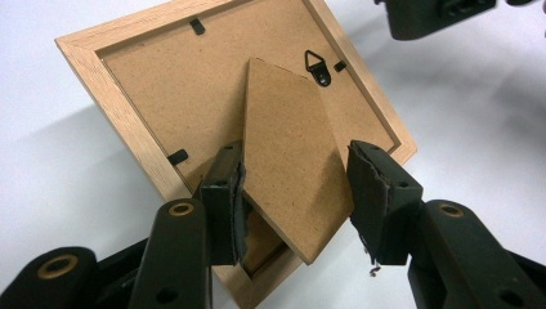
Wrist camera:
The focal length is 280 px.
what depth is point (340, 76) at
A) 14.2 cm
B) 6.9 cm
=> A) 14.2 cm
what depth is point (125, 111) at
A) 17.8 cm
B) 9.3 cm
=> B) 9.3 cm
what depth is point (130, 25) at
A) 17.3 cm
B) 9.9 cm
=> B) 9.9 cm
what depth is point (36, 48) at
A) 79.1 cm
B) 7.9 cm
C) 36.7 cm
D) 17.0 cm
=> D) 17.0 cm
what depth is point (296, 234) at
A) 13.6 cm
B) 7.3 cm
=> B) 7.3 cm
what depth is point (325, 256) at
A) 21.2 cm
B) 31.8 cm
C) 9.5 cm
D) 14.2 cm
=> D) 14.2 cm
